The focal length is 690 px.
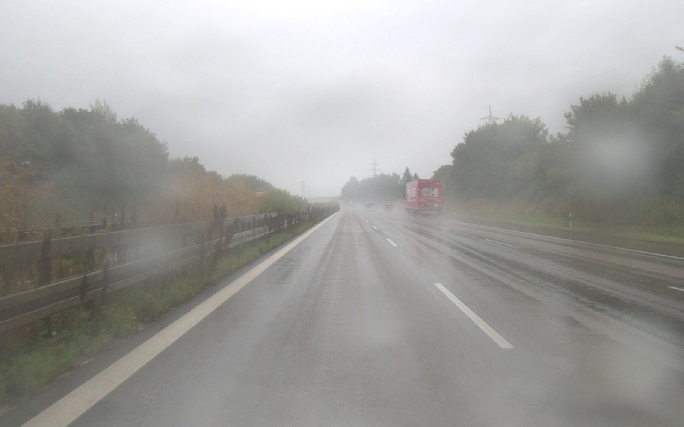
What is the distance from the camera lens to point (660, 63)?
45742 mm

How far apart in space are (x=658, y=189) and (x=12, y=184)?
3960 centimetres

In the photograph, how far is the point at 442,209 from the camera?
69.9 m

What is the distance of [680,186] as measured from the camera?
38.8 meters

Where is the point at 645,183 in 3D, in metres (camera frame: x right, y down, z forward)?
(20.17, -1.93, 45.15)

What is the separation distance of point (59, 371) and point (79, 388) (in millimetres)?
436

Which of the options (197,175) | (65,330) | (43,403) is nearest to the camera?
(43,403)

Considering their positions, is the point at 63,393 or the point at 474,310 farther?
the point at 474,310

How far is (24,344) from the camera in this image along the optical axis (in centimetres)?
698

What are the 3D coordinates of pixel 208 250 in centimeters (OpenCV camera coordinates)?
(-250, 67, 1309)

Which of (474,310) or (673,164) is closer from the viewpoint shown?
(474,310)

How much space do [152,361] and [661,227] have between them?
116ft

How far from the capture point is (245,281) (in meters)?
13.5

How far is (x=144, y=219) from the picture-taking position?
17710 mm

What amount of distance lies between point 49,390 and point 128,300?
317 cm

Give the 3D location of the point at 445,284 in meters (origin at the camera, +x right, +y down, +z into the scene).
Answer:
(1.94, 1.27, 12.95)

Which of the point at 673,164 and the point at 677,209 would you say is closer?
the point at 677,209

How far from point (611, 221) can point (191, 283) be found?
1496 inches

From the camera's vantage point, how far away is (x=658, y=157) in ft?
135

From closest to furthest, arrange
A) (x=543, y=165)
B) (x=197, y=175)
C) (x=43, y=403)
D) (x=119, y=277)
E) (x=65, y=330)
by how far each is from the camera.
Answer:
(x=43, y=403) → (x=65, y=330) → (x=119, y=277) → (x=197, y=175) → (x=543, y=165)

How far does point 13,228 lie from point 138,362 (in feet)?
9.75

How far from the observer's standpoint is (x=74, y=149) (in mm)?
73403

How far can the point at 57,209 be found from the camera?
10.1 meters
